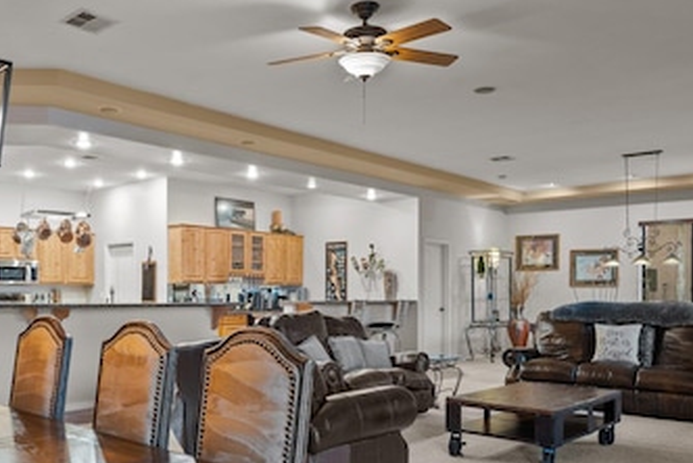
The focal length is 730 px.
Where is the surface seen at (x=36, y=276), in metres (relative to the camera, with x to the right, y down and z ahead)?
(-4.17, 0.60, 9.41)

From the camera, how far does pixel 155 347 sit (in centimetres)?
228

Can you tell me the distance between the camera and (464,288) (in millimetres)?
11609

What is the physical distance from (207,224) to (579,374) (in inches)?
197

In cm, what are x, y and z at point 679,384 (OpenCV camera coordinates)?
(275, 130, 634)

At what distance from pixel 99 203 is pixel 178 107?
169 inches

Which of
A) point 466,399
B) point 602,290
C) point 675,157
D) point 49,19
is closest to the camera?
point 49,19

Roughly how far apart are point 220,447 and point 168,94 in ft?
14.6

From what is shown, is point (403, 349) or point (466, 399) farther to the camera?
point (403, 349)

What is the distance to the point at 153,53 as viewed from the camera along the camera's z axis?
4915 millimetres

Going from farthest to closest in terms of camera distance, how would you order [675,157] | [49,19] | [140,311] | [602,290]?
[602,290] → [675,157] → [140,311] → [49,19]

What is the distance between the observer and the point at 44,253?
9.54 m

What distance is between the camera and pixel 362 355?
598 centimetres

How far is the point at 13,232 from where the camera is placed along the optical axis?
9.21 meters

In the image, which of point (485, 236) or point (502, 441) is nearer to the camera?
point (502, 441)

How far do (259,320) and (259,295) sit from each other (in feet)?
4.40

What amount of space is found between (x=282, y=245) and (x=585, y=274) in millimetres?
4884

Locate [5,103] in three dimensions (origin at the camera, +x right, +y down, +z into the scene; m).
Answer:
(-1.12, -0.42, 2.33)

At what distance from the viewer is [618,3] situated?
4.45 metres

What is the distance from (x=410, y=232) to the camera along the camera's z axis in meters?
10.5

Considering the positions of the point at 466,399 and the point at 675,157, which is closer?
the point at 466,399

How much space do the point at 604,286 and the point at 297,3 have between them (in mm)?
9105

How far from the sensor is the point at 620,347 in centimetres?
695
